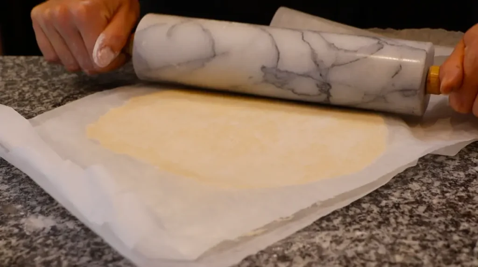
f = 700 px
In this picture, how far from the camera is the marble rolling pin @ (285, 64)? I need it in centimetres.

60.7 cm

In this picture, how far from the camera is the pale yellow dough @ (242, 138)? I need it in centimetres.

55.7 cm

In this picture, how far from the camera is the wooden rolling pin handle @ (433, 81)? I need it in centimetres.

57.6 cm

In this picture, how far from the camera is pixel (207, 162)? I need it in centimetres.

52.2 cm

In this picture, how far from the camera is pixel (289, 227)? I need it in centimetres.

46.3 cm

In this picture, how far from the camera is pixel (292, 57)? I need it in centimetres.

60.6 cm

